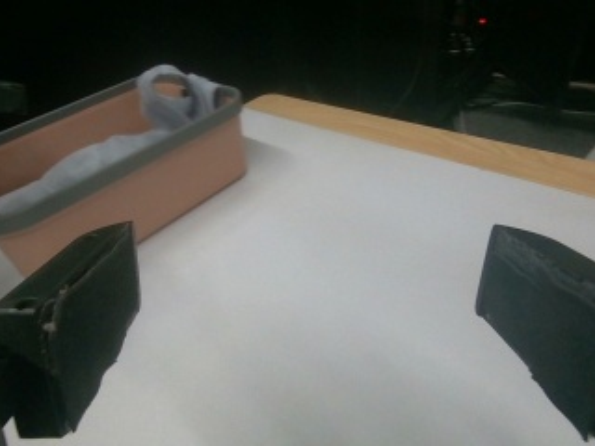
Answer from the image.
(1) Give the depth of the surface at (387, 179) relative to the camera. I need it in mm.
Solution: 412 mm.
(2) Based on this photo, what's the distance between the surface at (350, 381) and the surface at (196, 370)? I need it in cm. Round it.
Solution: 10 cm.
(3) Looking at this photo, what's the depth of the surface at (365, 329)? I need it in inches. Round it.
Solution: 11 in.
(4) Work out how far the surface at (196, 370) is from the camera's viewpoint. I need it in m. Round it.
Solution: 0.26 m.
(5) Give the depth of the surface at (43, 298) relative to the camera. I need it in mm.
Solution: 60 mm.
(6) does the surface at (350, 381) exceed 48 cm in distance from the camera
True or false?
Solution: False.
